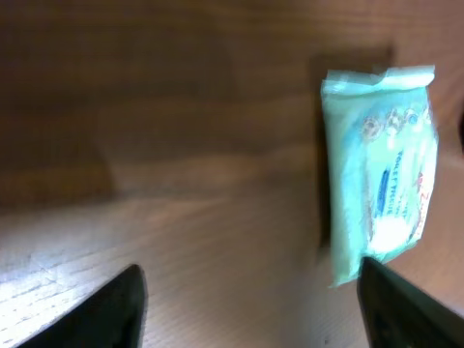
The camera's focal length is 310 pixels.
Prompt: How far must the arm move sideways so the gripper is aligned with the teal packet located at [381, 131]?
Response: With respect to the gripper tips, the lateral displacement of the teal packet located at [381, 131] is 8.2 centimeters to the right.

Prompt: Robot self-check: advance 7 centimeters in gripper direction; still short of the teal packet located at [381, 131]?
Response: Yes.

Prompt: Up or down, going by the wrist camera, to point the end effector at the teal packet located at [381, 131]?
Response: In my own camera frame, to point at the teal packet located at [381, 131] I have to go up.

